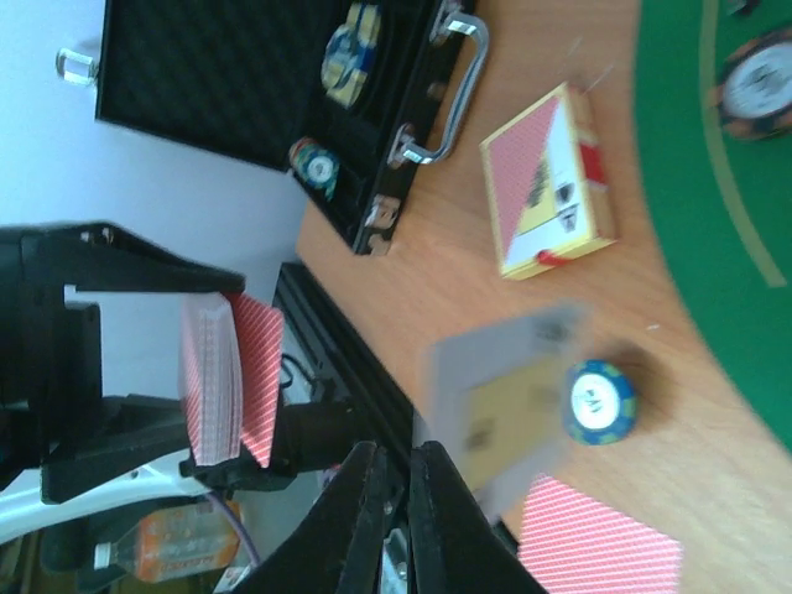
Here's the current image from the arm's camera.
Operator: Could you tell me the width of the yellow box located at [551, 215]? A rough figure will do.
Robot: 0.07 m.
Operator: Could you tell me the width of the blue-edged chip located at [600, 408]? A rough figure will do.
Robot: 0.03 m.
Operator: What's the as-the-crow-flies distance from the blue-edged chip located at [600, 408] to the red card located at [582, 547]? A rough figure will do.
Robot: 0.08 m.
